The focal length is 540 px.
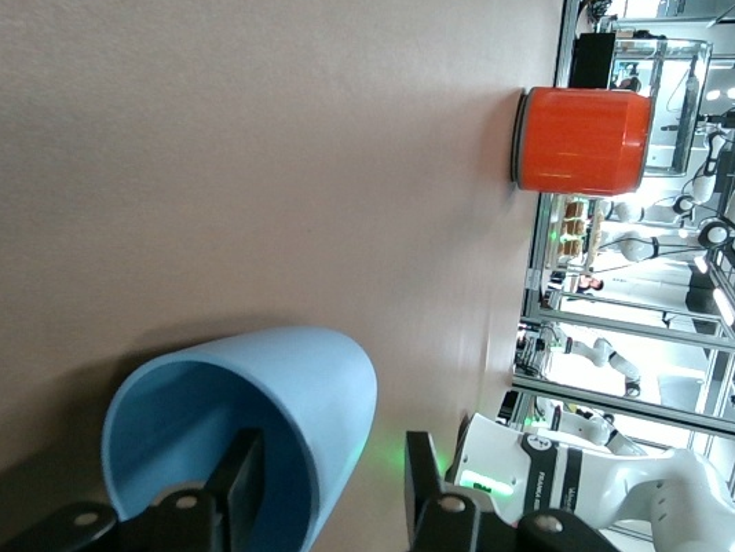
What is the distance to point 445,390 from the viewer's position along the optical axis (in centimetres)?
68.9

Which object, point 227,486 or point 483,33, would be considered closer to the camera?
point 227,486

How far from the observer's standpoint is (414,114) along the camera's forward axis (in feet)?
1.392

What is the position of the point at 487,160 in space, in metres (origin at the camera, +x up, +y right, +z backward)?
(0.159, 0.165, -0.732)

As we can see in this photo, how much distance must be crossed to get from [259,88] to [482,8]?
1.456ft

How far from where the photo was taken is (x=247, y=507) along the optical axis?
0.468 feet

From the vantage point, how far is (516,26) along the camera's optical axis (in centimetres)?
78.5

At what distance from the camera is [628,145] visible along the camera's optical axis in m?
0.840

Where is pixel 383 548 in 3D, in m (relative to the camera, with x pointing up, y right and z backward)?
(-0.269, 0.016, -0.523)

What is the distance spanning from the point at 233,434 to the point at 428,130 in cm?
32.9

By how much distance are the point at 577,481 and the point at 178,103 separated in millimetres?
793

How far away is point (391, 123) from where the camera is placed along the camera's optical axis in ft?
1.243

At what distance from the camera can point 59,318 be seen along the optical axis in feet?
0.514

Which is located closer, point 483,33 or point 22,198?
point 22,198

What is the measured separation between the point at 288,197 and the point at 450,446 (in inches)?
24.64

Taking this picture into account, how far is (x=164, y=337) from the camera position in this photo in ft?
0.652

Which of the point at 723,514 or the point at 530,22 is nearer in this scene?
the point at 723,514

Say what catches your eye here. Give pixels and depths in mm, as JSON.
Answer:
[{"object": "cup", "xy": [320, 404], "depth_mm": 173}]
